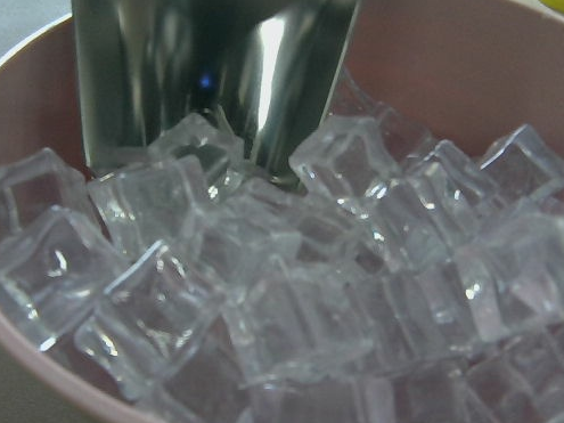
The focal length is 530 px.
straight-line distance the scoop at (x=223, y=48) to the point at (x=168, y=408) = 11.8 cm
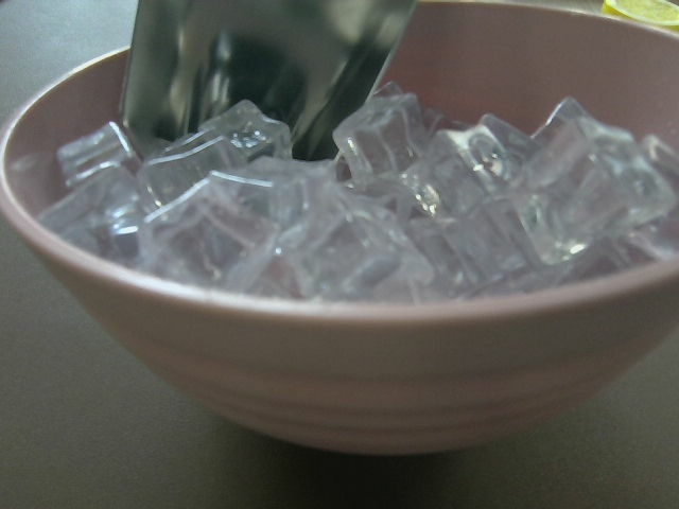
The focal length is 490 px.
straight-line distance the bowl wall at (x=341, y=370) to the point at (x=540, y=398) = 4.4 cm
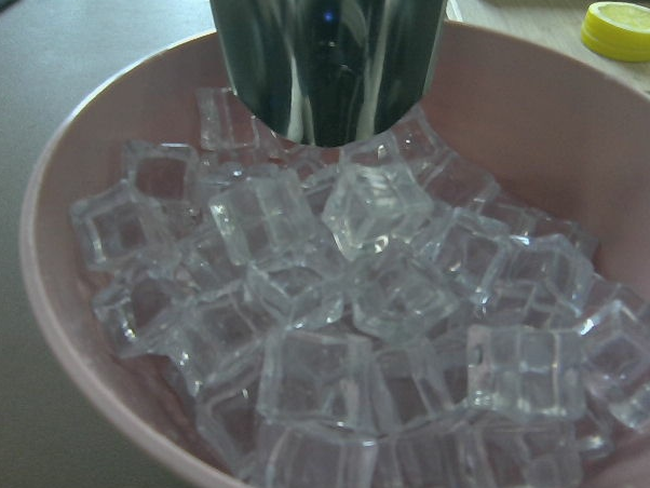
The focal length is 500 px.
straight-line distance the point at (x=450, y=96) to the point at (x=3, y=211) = 23.2 cm
